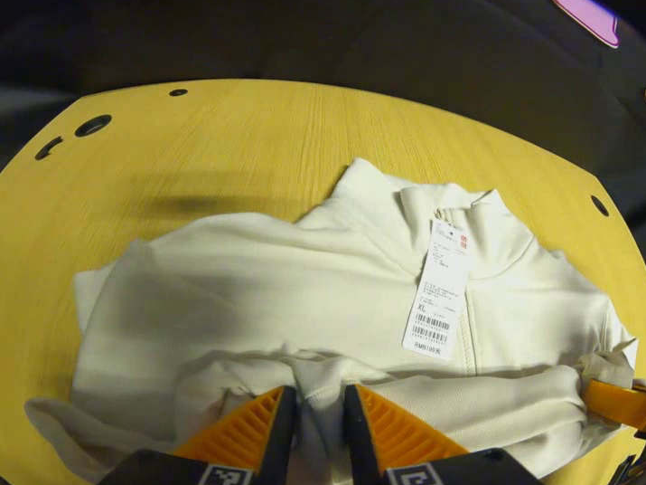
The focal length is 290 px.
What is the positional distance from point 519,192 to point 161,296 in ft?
1.353

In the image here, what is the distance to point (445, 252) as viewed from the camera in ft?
0.712

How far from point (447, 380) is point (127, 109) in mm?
521

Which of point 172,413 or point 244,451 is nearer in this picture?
point 244,451

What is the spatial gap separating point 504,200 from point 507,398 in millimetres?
263

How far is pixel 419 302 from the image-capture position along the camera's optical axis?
18.8 centimetres

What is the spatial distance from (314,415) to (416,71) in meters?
0.467

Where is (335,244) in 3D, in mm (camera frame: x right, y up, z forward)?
(9, -2, 199)

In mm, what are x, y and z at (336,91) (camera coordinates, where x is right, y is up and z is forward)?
(22, 265, 392)

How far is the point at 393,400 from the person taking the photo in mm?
125

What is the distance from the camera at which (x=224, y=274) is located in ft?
0.558

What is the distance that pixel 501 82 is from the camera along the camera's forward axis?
0.316m

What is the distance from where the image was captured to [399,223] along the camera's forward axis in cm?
22.7

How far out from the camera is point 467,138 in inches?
14.75

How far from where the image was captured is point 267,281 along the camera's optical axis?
0.575ft

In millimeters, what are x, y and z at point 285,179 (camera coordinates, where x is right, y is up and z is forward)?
(-34, 65, 257)

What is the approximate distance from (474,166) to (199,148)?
1.084 feet

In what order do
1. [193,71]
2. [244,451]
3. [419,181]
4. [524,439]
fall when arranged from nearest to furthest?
[244,451] < [524,439] < [419,181] < [193,71]

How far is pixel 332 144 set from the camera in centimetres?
30.1

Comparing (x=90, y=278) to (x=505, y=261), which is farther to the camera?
(x=505, y=261)

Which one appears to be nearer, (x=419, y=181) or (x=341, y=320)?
(x=341, y=320)

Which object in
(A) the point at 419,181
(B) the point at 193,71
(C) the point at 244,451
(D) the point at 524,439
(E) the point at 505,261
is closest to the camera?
(C) the point at 244,451

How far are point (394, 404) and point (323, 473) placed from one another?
52 millimetres
